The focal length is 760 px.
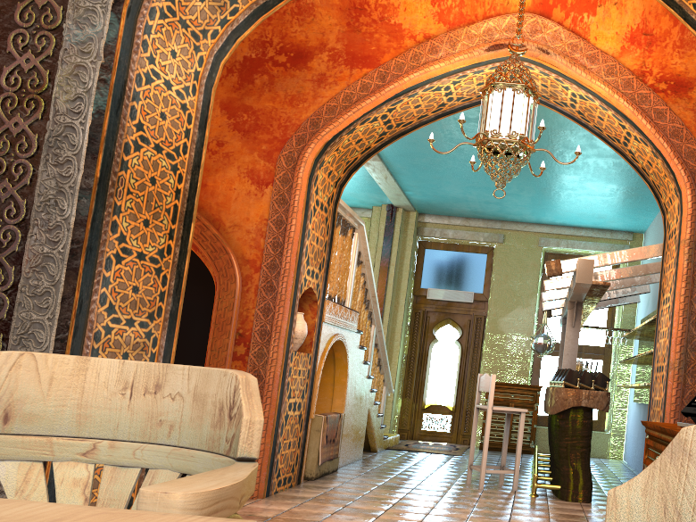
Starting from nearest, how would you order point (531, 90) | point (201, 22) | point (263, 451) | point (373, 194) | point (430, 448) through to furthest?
point (201, 22), point (531, 90), point (263, 451), point (430, 448), point (373, 194)

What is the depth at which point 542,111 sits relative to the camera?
8.83 metres

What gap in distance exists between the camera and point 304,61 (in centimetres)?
777

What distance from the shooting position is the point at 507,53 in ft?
23.9

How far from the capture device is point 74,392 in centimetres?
171

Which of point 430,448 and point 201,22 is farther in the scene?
point 430,448

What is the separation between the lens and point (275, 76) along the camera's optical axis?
7.82 m

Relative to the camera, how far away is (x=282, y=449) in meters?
7.56

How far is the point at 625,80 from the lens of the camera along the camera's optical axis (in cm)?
697

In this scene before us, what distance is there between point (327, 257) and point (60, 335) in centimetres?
433

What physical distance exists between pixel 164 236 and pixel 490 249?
10.6m

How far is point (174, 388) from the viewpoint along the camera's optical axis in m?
1.68

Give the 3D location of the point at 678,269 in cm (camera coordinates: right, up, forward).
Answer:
(301, -6, 657)

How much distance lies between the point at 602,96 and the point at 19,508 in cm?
695

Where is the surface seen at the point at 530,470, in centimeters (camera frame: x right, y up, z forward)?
(266, -307, 1072)

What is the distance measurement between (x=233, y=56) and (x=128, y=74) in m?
3.46

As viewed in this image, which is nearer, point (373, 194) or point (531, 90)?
point (531, 90)

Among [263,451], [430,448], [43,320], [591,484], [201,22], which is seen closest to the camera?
[43,320]

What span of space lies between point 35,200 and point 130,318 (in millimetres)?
850

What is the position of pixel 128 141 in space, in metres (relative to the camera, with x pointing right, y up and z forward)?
(-1.16, 0.64, 4.65)

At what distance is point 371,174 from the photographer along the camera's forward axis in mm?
12691

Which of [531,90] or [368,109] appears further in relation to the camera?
[368,109]

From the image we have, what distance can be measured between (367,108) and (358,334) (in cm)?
351
